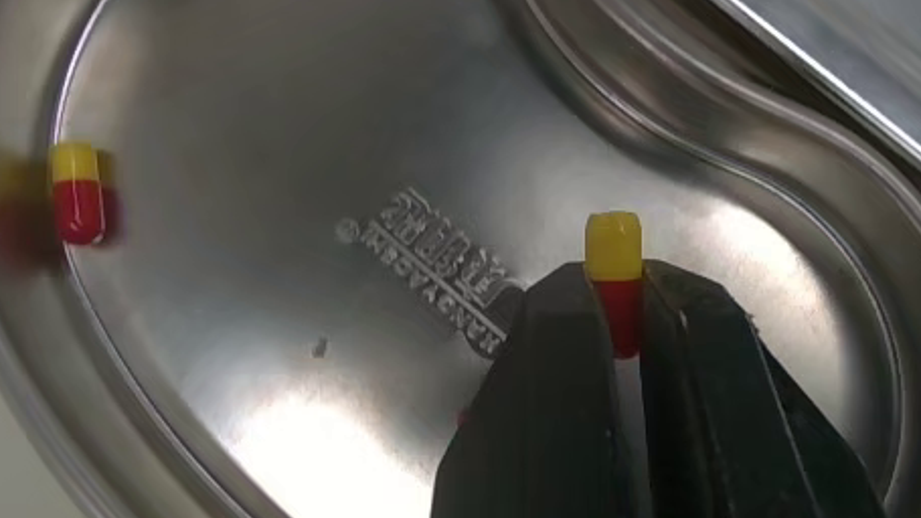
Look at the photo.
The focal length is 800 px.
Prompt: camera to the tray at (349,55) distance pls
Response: The tray at (349,55) is at a depth of 14.9cm.

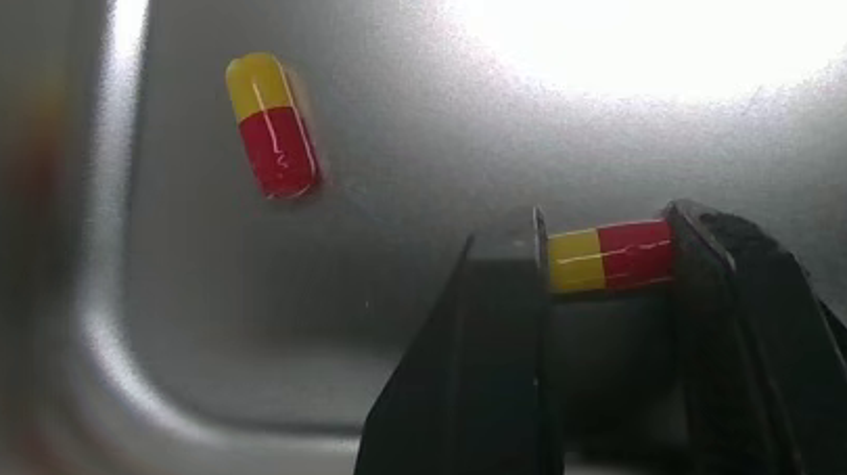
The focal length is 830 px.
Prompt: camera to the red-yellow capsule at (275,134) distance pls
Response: The red-yellow capsule at (275,134) is at a depth of 10.4cm.

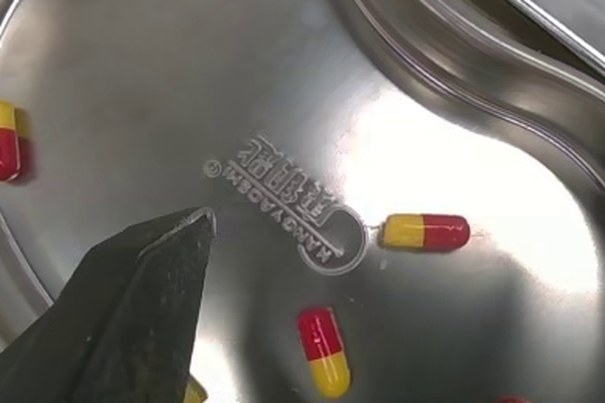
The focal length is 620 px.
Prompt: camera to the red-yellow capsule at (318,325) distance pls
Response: The red-yellow capsule at (318,325) is at a depth of 12.9cm.

